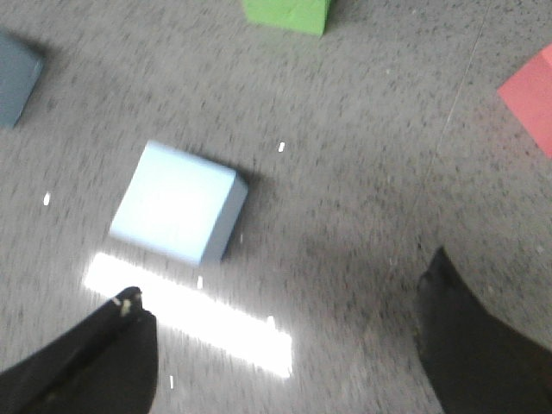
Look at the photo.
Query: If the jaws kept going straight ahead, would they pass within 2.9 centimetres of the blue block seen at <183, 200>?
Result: No
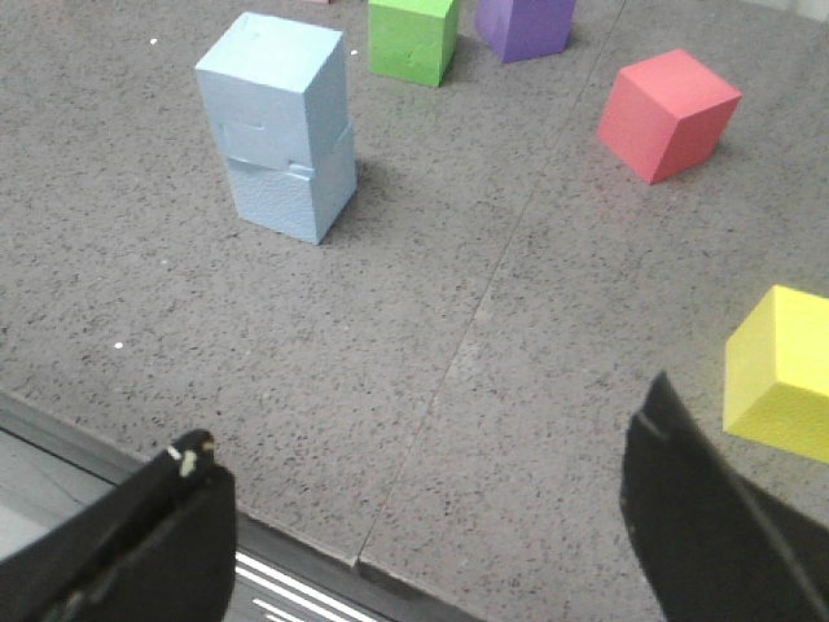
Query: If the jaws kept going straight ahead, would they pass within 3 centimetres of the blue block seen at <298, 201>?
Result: No
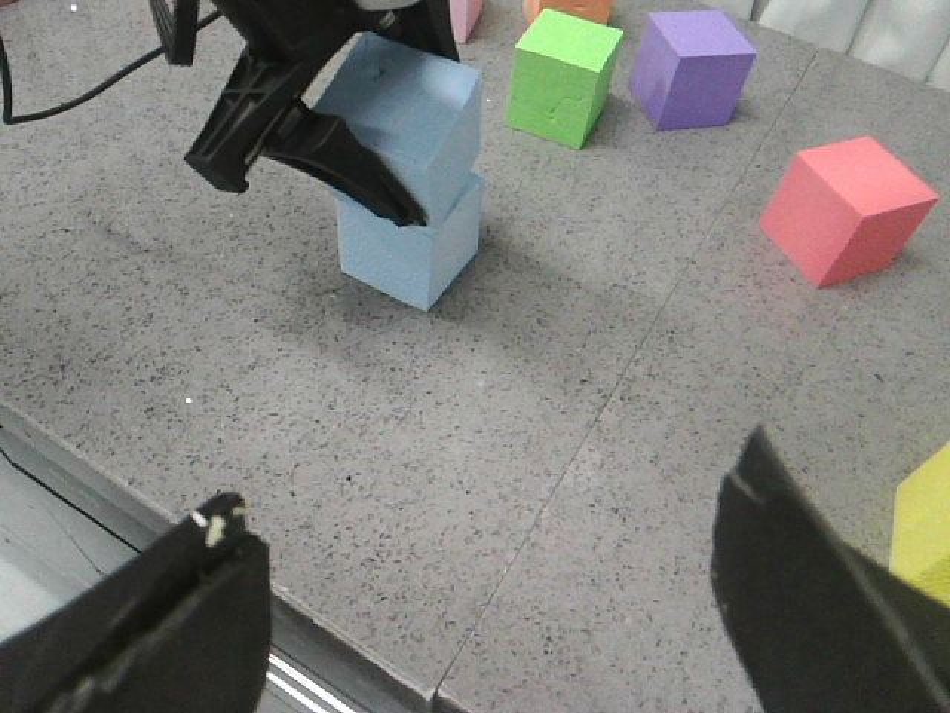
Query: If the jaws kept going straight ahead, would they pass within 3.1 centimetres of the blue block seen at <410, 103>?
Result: No
